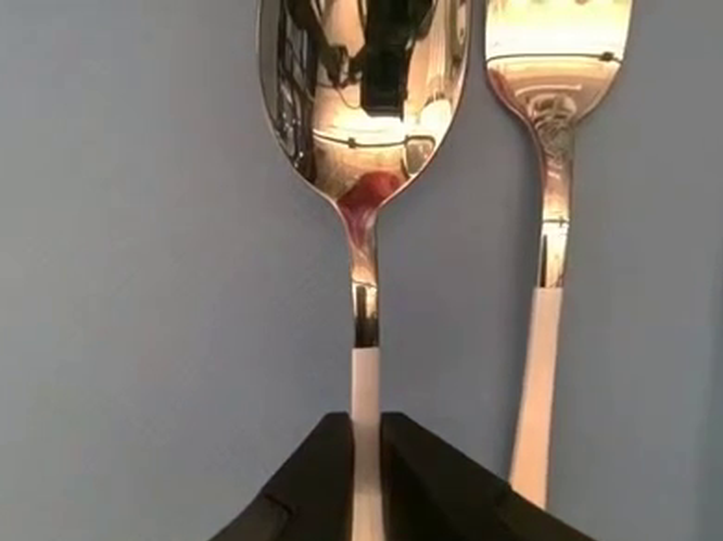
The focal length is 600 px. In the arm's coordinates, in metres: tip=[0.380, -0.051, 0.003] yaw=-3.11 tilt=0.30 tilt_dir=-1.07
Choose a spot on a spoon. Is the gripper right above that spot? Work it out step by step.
Spoon: at (362, 167)
Where the gripper would land: (377, 421)
Offset right in the image ~ -0.003 m
Offset up in the image ~ 0.049 m
Image right, in the arm's axes = (cos(yaw), sin(yaw)) = (cos(-3.11), sin(-3.11)) = (-1.000, -0.032)
Image up, in the arm's axes = (-sin(yaw), cos(yaw)) = (0.032, -1.000)
Move = offset right * image right + offset up * image up = -0.003 * (-1.000, -0.032) + 0.049 * (0.032, -1.000) = (0.005, -0.049) m
Goal = tip + move = (0.380, -0.051) + (0.005, -0.049) = (0.385, -0.100) m
Distance to move = sqrt(0.005**2 + (-0.049)**2) = 0.049 m
Lined up (within 0.02 m)? 0.049 >= 0.02, so no
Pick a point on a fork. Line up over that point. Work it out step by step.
Fork: at (549, 112)
Where the gripper would land: (377, 421)
Offset right in the image ~ 0.031 m
Offset up in the image ~ 0.060 m
Image right, in the arm's axes = (cos(yaw), sin(yaw)) = (cos(-3.11), sin(-3.11)) = (-1.000, -0.032)
Image up, in the arm's axes = (-sin(yaw), cos(yaw)) = (0.032, -1.000)
Move = offset right * image right + offset up * image up = 0.031 * (-1.000, -0.032) + 0.060 * (0.032, -1.000) = (-0.029, -0.061) m
Goal = tip + move = (0.380, -0.051) + (-0.029, -0.061) = (0.351, -0.112) m
Distance to move = sqrt((-0.029)**2 + (-0.061)**2) = 0.068 m
Lined up to begin with (within 0.02 m)? 0.068 >= 0.02, so no
